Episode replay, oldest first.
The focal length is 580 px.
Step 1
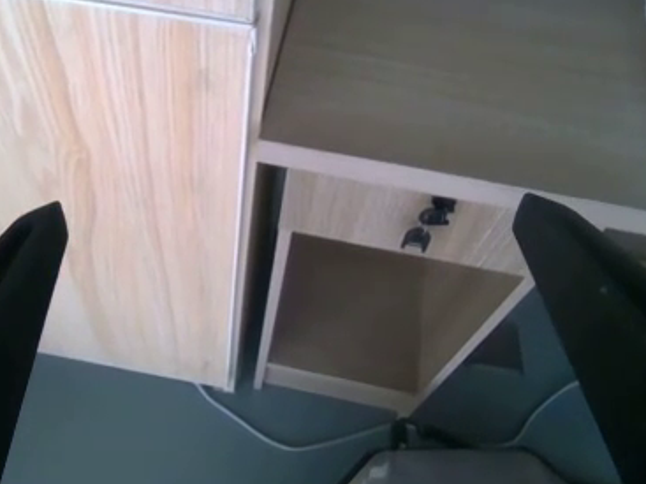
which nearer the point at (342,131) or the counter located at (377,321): the point at (342,131)
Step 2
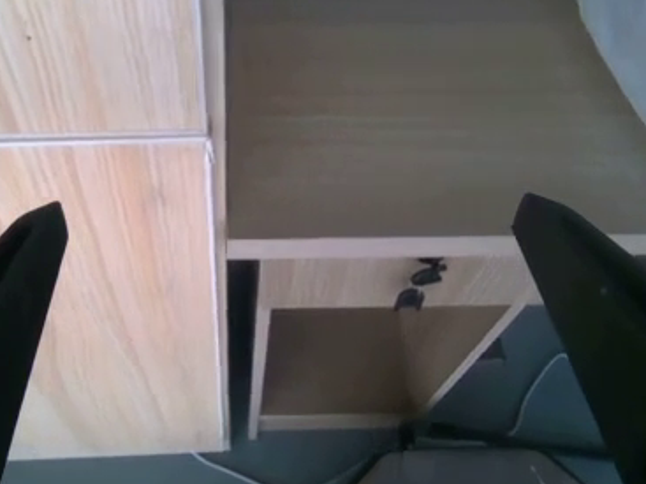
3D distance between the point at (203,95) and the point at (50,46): 86 mm
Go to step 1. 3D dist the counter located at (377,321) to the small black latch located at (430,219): 581 mm
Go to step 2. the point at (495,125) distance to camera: 563 mm
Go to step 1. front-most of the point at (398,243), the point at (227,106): the point at (227,106)
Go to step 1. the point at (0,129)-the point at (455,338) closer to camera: the point at (0,129)
